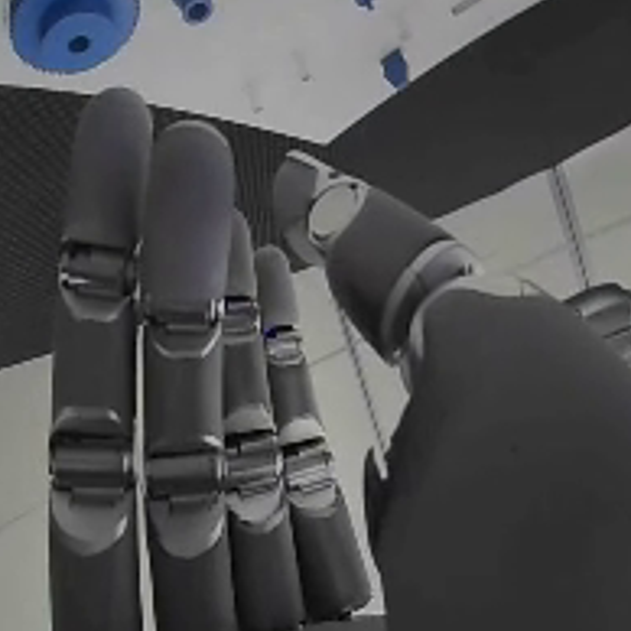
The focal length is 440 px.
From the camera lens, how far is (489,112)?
591mm

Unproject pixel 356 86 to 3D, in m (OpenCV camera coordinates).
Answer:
(0.033, -0.167, 0.380)

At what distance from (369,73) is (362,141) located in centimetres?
16.3

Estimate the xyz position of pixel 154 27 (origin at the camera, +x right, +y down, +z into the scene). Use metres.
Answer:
(-0.093, -0.129, 0.222)

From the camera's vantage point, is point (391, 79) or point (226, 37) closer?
point (226, 37)

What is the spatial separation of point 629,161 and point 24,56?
1558 millimetres

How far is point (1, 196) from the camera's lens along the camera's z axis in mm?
288

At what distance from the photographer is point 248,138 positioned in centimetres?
39.9

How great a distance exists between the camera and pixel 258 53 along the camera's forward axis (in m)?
0.29

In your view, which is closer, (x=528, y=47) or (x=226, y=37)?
(x=226, y=37)

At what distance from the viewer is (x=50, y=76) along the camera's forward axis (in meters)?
0.21

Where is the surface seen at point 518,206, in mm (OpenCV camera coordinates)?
(698, -317, 1403)

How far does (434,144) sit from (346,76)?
339mm

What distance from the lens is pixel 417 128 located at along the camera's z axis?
0.56 metres

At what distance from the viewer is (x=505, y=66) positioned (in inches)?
17.96

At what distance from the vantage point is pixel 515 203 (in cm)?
140.5

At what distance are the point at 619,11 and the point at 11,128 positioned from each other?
22.84 inches

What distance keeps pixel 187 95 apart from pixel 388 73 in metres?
0.16

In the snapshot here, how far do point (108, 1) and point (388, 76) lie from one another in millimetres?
236

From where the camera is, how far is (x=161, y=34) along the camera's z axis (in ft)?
0.75
